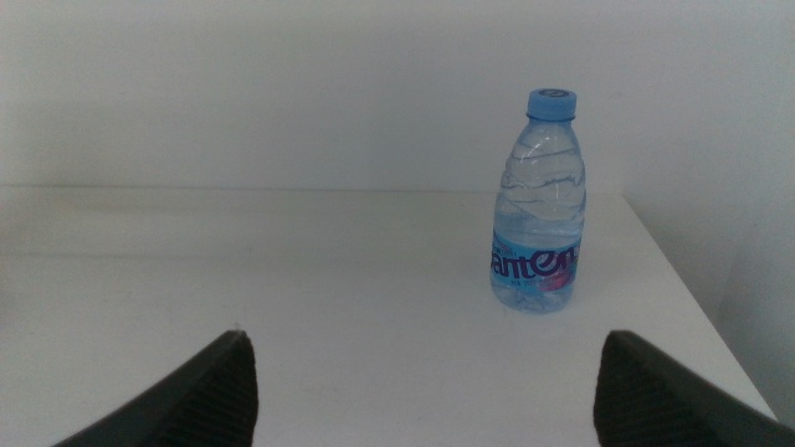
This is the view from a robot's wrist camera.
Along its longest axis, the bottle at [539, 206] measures 17.1 centimeters.
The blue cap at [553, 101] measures 3.1 centimeters across.
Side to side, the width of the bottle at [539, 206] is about 6.4 centimeters.
